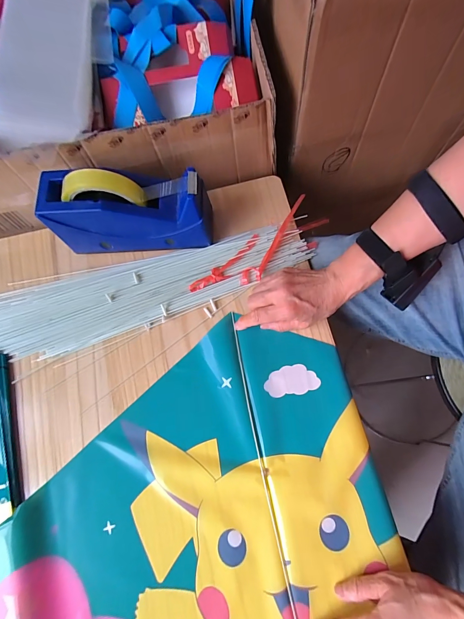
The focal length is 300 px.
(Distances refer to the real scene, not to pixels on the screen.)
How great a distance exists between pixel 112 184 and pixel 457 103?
0.51 metres

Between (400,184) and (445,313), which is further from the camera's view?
(400,184)

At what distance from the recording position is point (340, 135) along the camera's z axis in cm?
47.7

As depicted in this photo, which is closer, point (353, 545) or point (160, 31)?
point (353, 545)

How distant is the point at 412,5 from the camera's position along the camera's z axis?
0.33m

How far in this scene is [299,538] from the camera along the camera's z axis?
0.33 meters

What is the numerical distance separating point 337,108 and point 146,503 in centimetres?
57.5

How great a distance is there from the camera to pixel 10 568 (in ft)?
1.13

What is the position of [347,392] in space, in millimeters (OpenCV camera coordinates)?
(151, 108, 377)

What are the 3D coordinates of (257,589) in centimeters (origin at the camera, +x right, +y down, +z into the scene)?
(3.1, 31.5, 32.5)

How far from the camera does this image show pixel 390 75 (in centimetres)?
40.1

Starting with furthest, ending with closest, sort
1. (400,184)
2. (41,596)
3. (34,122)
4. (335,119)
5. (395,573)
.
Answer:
1. (400,184)
2. (335,119)
3. (34,122)
4. (41,596)
5. (395,573)

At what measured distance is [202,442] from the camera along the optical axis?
377mm

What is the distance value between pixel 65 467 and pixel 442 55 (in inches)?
27.83

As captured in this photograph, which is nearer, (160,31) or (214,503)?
(214,503)

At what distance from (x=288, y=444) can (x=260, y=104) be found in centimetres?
42.8

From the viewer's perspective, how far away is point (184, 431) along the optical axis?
0.38 meters

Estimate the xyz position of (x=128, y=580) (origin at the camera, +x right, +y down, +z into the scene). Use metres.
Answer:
(-0.115, 0.310, 0.340)

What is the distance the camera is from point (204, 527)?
1.139ft

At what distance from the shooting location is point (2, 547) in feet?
1.16

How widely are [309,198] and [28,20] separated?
1.573ft

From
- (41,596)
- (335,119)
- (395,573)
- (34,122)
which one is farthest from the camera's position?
(335,119)
